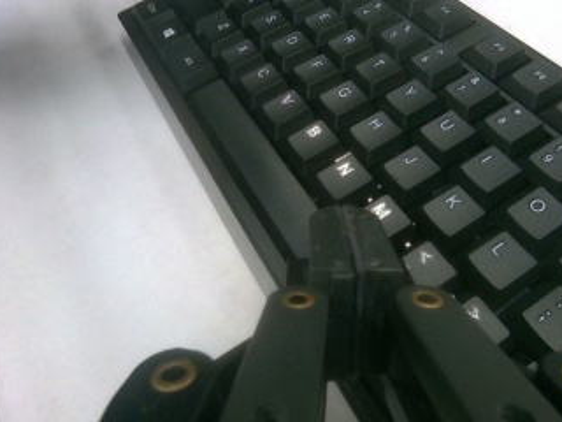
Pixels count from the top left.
(1) Find how much deeper the spot at pixel column 125, row 99 is than the spot at pixel column 540, row 62 in this image. Answer in meters.
Solution: About 0.054 m
(2) I'm wondering how far the spot at pixel column 255, row 185 is from the spot at pixel column 125, row 99. Answer in meters.
Solution: About 0.096 m
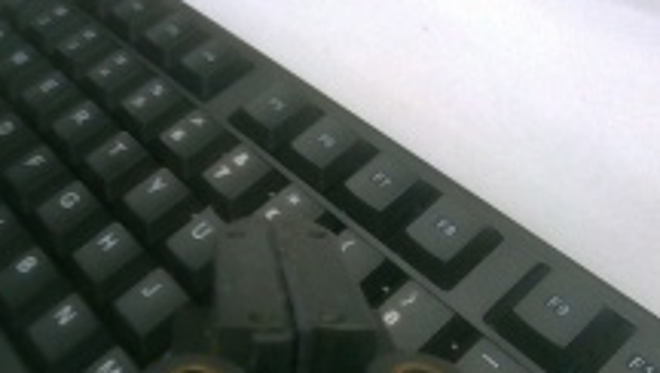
(3) Find how much deeper the spot at pixel column 493, row 50 is than the spot at pixel column 187, row 77 in this image. Answer in meters.
Solution: About 0.033 m
(4) I'm wondering how far the spot at pixel column 32, row 172 is from the spot at pixel column 187, row 77. Answer in meters.
Solution: About 0.052 m
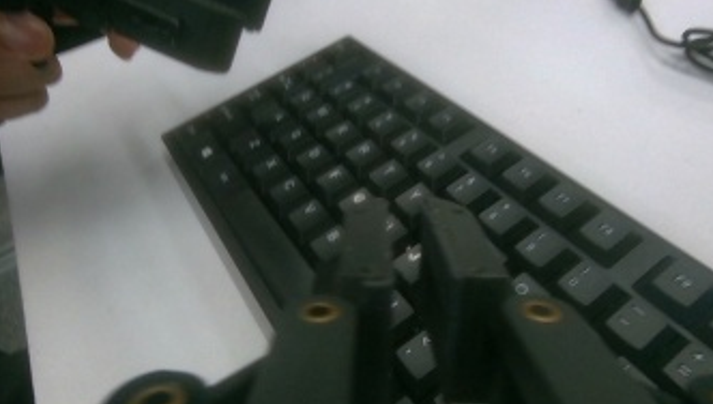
(5) Find how much deeper the spot at pixel column 366, row 71 is than the spot at pixel column 464, row 374 in this image. Answer in meters.
Solution: About 0.174 m
(6) I'm wondering how far the spot at pixel column 366, row 71 is from the spot at pixel column 65, row 327. Answer in meters.
Solution: About 0.187 m
